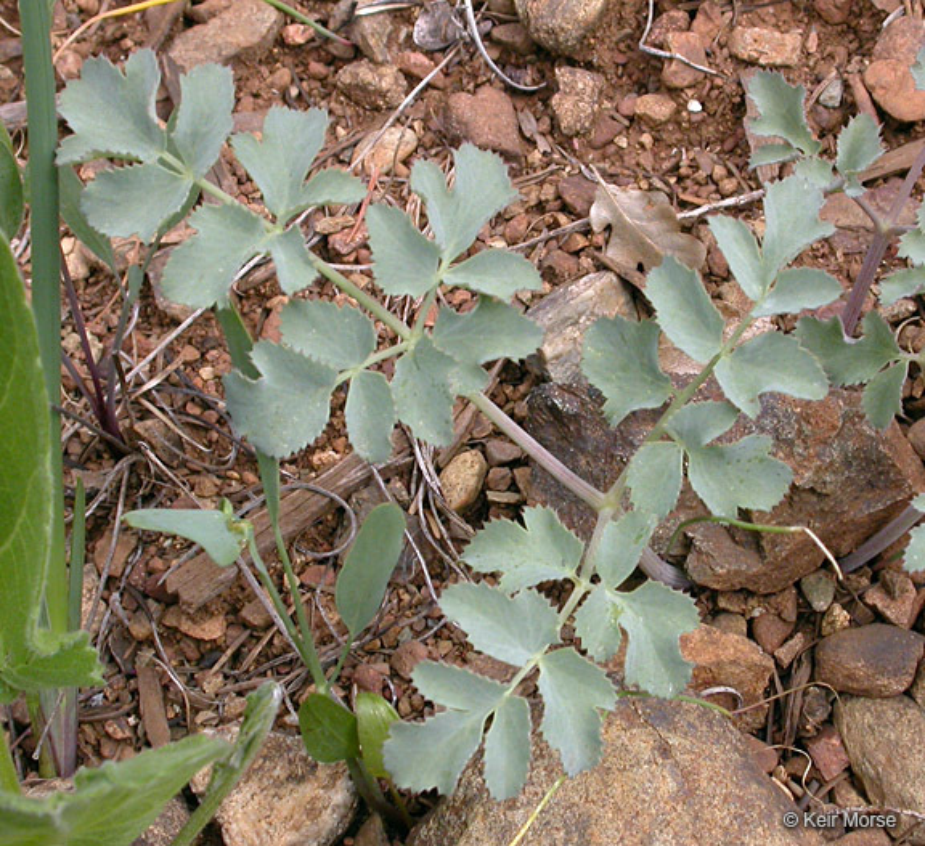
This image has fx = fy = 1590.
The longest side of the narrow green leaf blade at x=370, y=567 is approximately 2.4 centimeters.
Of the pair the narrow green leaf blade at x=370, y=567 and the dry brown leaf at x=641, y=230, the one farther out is the dry brown leaf.
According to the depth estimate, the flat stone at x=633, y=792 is 28.2 centimeters from the camera.
